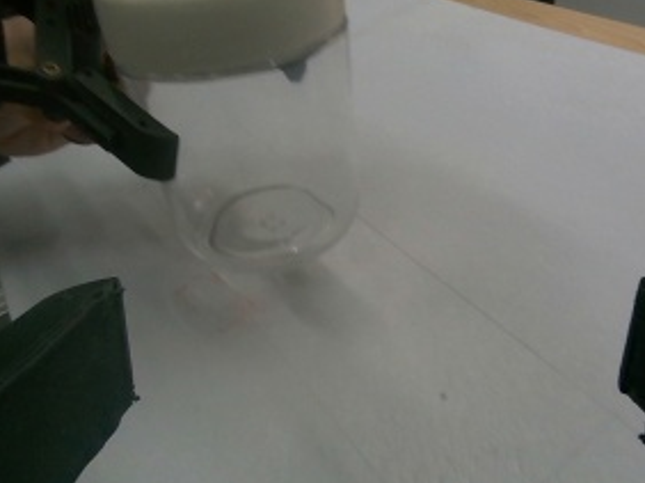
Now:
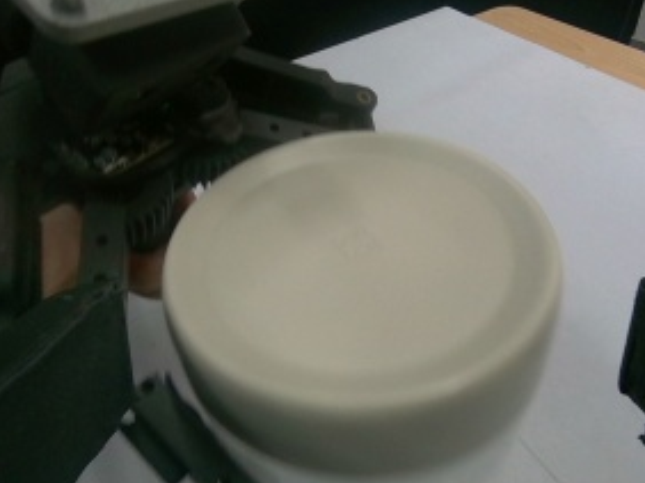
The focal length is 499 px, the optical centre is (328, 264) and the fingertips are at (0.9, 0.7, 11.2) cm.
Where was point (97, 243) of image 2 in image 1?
[48, 24]
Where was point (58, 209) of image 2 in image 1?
[15, 18]
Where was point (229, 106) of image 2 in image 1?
out of view
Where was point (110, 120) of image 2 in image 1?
out of view
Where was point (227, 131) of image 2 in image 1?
out of view
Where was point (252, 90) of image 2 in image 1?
out of view
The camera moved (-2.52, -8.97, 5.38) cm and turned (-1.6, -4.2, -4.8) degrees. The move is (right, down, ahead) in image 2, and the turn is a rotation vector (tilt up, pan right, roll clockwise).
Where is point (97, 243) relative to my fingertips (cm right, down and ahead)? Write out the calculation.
Same point in image 1: (48, 24)
Lens distortion: small
Corrected for the turn = (48, 24) rotated by (1.6, 4.2, 4.8) degrees = (111, -5)
Disparity in y = -5 - 243 = -248 px
Pixels from centre = -5 - 264 = -269 px
Depth = (focal length * move down - pixels from centre * move ahead) / disparity = (499 * (-8.97) - (-269) * 5.38) / (-248) = (-4476.03 - (-1447.22)) / (-248) = -3028.81 / (-248) = 12.2 cm
Right of the camera = (x - centre x) * depth / focal length = (97 - 328) * 12.2 / 499 = -5.6 cm
Down from the camera = (y - centre y) * depth / focal length = (243 - 264) * 12.2 / 499 = -0.5 cm
From the fingertips = (right, down, depth) - fingertips = (-5.6, -0.5, 12.2) - (0.9, 0.7, 11.2) = (-6.5, -1.2, 1.0) cm
Between the fingers? no
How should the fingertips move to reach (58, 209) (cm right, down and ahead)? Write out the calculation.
Same point in image 1: (15, 18)
Lens distortion: small
Corrected for the turn = (15, 18) rotated by (1.6, 4.2, 4.8) degrees = (81, -12)
Disparity in y = -12 - 209 = -221 px
Pixels from centre = -12 - 264 = -276 px
Depth = (focal length * move down - pixels from centre * move ahead) / disparity = (499 * (-8.97) - (-276) * 5.38) / (-221) = (-4476.03 - (-1484.88)) / (-221) = -2991.15 / (-221) = 13.5 cm
Right of the camera = (x - centre x) * depth / focal length = (58 - 328) * 13.5 / 499 = -7.3 cm
Down from the camera = (y - centre y) * depth / focal length = (209 - 264) * 13.5 / 499 = -1.5 cm
From the fingertips = (right, down, depth) - fingertips = (-7.3, -1.5, 13.5) - (0.9, 0.7, 11.2) = (-8.2, -2.2, 2.3) cm
Between the fingers? no
